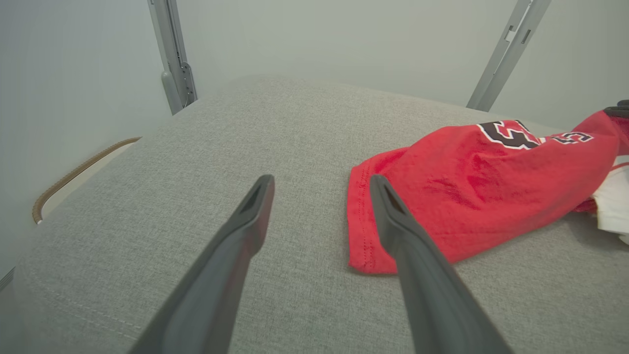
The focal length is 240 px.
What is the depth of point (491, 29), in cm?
61.9
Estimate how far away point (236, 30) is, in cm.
75.9
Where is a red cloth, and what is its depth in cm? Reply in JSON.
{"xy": [488, 181], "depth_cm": 21.2}
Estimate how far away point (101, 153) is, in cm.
56.3
